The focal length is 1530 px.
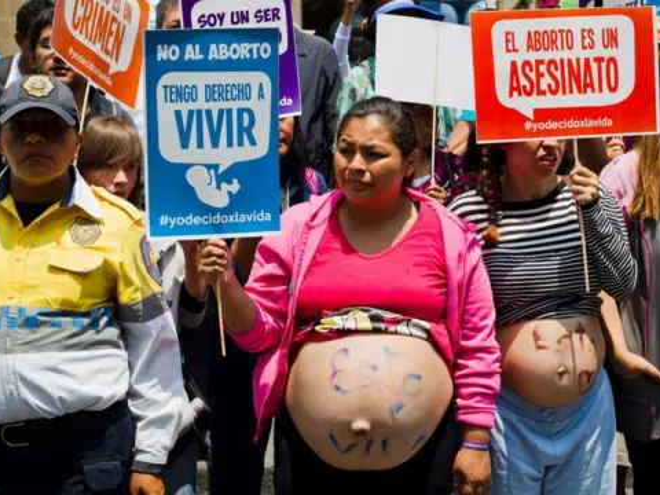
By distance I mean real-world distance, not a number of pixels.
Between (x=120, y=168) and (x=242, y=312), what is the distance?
49.9 inches

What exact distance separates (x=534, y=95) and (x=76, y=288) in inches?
69.3

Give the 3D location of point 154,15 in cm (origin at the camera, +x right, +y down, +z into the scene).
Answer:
(-89, -117, 775)

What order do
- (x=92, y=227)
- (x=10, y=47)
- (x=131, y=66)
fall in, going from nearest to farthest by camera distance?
(x=92, y=227) < (x=131, y=66) < (x=10, y=47)

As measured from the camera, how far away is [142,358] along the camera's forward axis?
15.3ft

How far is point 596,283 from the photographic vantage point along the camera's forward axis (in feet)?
16.8

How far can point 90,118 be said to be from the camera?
589 cm

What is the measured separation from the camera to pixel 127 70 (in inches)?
249

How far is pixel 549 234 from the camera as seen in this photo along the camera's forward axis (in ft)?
16.7

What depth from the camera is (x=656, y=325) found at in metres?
5.49

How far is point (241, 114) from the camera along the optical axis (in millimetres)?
4686

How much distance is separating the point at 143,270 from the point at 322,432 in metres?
0.73

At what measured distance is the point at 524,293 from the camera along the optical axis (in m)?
5.06

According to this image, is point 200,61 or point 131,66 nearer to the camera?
point 200,61

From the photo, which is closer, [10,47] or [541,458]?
[541,458]

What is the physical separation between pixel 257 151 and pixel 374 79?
211cm

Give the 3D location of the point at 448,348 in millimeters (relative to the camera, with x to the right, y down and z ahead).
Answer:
(371, 315, 4752)

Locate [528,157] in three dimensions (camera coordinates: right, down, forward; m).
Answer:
(0.68, -0.31, 5.23)

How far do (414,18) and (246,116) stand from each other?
1729mm

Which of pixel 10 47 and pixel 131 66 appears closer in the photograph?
pixel 131 66

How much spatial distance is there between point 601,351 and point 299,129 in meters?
1.92

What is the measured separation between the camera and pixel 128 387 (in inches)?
184

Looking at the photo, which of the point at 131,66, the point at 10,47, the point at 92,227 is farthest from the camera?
the point at 10,47
